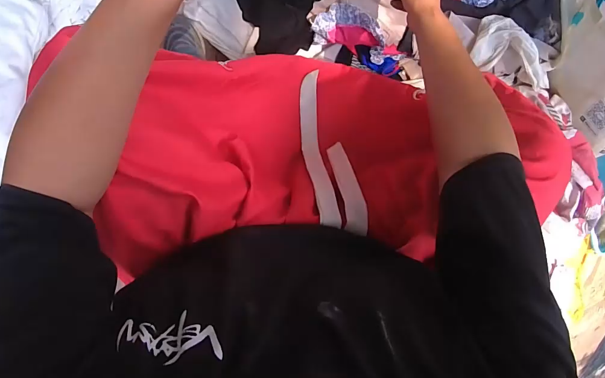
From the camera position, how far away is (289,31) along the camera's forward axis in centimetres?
71.8

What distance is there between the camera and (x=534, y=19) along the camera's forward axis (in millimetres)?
690

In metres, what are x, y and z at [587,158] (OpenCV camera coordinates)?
(0.614, -0.028, 0.619)

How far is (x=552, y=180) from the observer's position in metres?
0.404

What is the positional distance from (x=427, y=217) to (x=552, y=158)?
0.613 ft

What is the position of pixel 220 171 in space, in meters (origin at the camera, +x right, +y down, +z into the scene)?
(-0.096, -0.019, 0.427)

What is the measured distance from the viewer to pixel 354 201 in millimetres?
487

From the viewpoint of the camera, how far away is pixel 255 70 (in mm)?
516

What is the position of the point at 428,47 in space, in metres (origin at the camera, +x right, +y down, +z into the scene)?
(0.171, -0.179, 0.442)

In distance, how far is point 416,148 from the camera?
1.711ft

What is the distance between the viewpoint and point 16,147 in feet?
0.785

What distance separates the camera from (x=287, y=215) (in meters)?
0.464

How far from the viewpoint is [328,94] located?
1.991 feet
